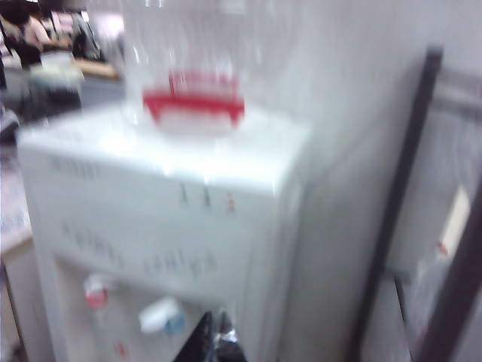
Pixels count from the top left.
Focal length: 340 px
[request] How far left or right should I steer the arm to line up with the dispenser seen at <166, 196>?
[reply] My estimate is 2.9 in left.
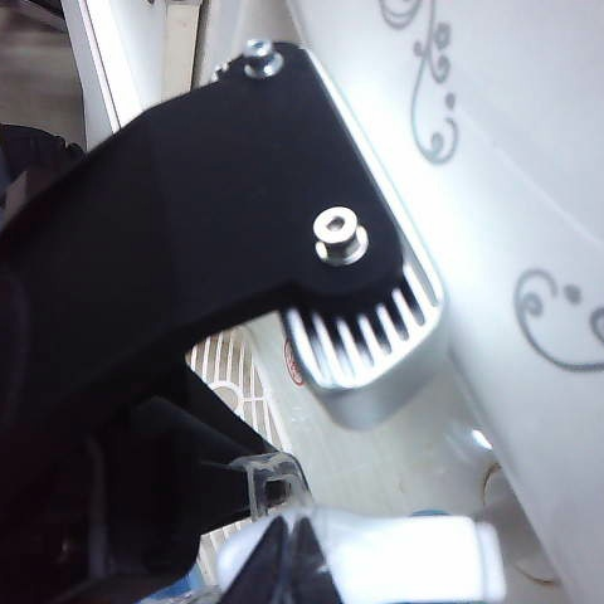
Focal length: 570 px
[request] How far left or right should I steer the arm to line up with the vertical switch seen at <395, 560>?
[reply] My estimate is 0.7 in right.
